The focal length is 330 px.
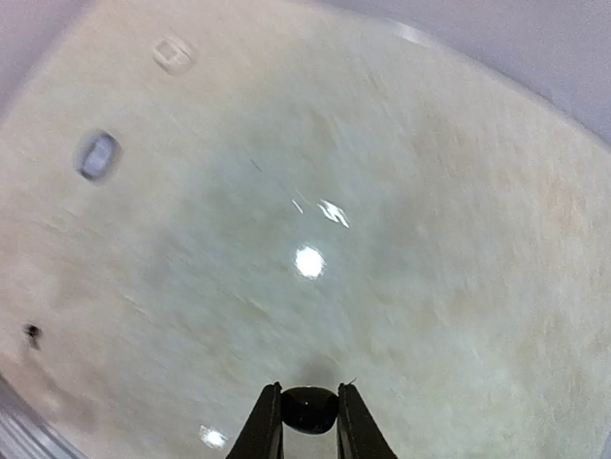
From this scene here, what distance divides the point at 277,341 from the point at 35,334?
322 millimetres

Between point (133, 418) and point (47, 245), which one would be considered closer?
point (133, 418)

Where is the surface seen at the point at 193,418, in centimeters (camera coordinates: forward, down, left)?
(29.3, 19.7, 11.7)

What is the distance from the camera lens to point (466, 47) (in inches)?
16.31

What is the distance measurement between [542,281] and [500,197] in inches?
4.51

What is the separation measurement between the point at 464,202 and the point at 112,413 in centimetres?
47.0

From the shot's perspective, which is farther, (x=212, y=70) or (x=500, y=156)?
(x=212, y=70)

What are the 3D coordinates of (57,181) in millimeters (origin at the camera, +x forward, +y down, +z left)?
(368, -66, 344)

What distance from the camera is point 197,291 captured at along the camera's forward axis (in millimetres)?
328

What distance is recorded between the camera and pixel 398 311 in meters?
0.32

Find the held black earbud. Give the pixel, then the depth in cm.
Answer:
(308, 412), 8.4 cm

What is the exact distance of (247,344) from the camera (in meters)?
0.31

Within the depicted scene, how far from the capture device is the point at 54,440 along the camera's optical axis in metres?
0.28

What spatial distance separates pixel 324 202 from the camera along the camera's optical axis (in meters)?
0.35

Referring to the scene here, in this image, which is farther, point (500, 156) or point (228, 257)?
point (500, 156)

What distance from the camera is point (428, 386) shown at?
0.30m

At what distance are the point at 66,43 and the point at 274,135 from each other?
494 millimetres

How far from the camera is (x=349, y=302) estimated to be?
0.32 m
